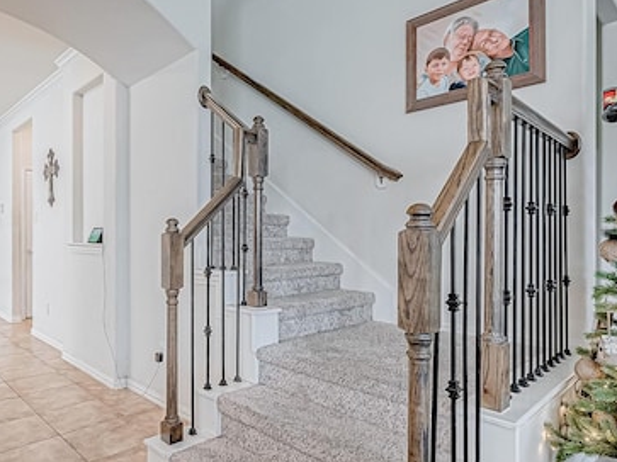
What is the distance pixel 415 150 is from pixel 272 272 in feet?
3.82

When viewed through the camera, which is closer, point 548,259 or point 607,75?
point 548,259

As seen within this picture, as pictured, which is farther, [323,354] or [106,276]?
[106,276]

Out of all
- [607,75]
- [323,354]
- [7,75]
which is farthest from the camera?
[7,75]

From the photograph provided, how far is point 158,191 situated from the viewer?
3.02 metres

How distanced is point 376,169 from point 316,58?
3.59ft

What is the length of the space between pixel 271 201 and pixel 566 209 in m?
2.10

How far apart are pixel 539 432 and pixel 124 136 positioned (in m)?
2.96

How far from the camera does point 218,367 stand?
2.57 metres

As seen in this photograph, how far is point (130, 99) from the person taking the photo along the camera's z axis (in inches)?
130

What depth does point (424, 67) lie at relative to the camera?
9.91ft

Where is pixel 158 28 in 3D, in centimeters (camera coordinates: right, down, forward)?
(-89, -120, 268)

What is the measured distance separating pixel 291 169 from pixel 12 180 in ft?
13.3

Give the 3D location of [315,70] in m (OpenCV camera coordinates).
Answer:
(0.02, -1.22, 3.63)

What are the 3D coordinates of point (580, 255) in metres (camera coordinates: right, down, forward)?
(1.32, 0.12, 2.64)

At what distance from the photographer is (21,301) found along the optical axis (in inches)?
218

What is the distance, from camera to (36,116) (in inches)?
193

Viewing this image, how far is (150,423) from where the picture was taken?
276cm

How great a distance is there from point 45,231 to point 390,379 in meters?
4.14

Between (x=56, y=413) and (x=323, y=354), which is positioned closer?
(x=323, y=354)

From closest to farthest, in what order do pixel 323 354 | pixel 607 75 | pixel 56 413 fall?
pixel 323 354 → pixel 56 413 → pixel 607 75

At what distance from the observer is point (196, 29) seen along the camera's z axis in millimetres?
2797

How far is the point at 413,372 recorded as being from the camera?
4.24ft
